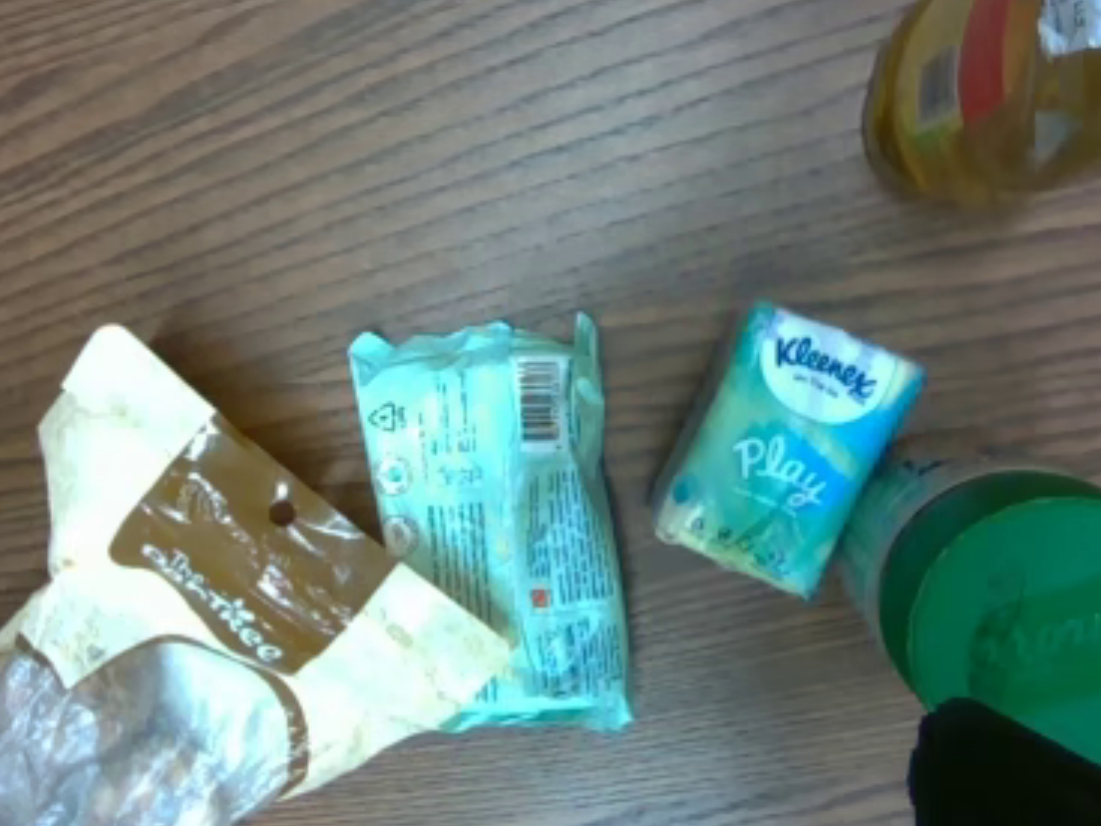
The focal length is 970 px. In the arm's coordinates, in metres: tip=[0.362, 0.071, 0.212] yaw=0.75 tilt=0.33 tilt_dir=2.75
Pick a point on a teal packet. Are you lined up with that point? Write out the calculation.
Teal packet: at (483, 405)
Going straight down, the gripper lands at: (548, 423)
Gap right in the image: about -0.021 m
Gap up in the image: about 0.004 m
Image right, in the arm's axes = (cos(yaw), sin(yaw)) = (cos(0.75), sin(0.75)) = (0.732, 0.682)
Image up, in the arm's axes = (-sin(yaw), cos(yaw)) = (-0.682, 0.732)
Move = gap right * image right + gap up * image up = -0.021 * (0.732, 0.682) + 0.004 * (-0.682, 0.732) = (-0.018, -0.011) m
Target = tip + move = (0.362, 0.071) + (-0.018, -0.011) = (0.344, 0.060) m
Distance to move = sqrt((-0.018)^2 + (-0.011)^2) = 0.021 m
Lined up (within 0.02 m)? 0.021 >= 0.02, so no
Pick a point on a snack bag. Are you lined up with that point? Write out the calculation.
Snack bag: at (231, 650)
Going straight down, the gripper lands at: (548, 423)
Gap right in the image: about -0.096 m
Gap up in the image: about -0.074 m
Image right, in the arm's axes = (cos(yaw), sin(yaw)) = (cos(0.75), sin(0.75)) = (0.732, 0.682)
Image up, in the arm's axes = (-sin(yaw), cos(yaw)) = (-0.682, 0.732)
Move = gap right * image right + gap up * image up = -0.096 * (0.732, 0.682) + (-0.074) * (-0.682, 0.732) = (-0.020, -0.120) m
Target = tip + move = (0.362, 0.071) + (-0.020, -0.120) = (0.342, -0.049) m
Distance to move = sqrt((-0.020)^2 + (-0.120)^2) = 0.122 m
Lined up (within 0.02 m)? 0.122 >= 0.02, so no
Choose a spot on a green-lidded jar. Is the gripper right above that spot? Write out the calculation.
Green-lidded jar: at (1036, 600)
Going straight down, the gripper lands at: (548, 423)
Gap right in the image: about 0.111 m
Gap up in the image: about -0.026 m
Image right, in the arm's axes = (cos(yaw), sin(yaw)) = (cos(0.75), sin(0.75)) = (0.732, 0.682)
Image up, in the arm's axes = (-sin(yaw), cos(yaw)) = (-0.682, 0.732)
Move = gap right * image right + gap up * image up = 0.111 * (0.732, 0.682) + (-0.026) * (-0.682, 0.732) = (0.099, 0.057) m
Target = tip + move = (0.362, 0.071) + (0.099, 0.057) = (0.461, 0.128) m
Distance to move = sqrt(0.099^2 + 0.057^2) = 0.114 m
Lined up (within 0.02 m)? 0.114 >= 0.02, so no
